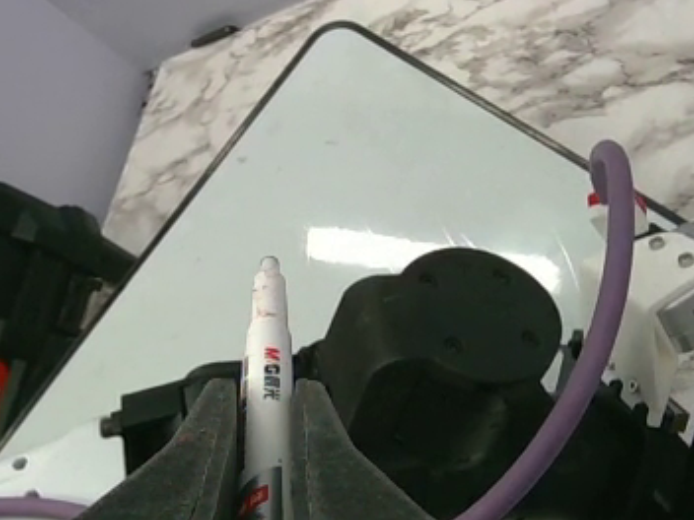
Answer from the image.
- more distant: the spot at pixel (95, 48) or the spot at pixel (482, 461): spot at pixel (95, 48)
- the spot at pixel (292, 268) distance from viewpoint (centimeters): 51
- more distant of the spot at pixel (334, 442) / the spot at pixel (596, 420): spot at pixel (596, 420)
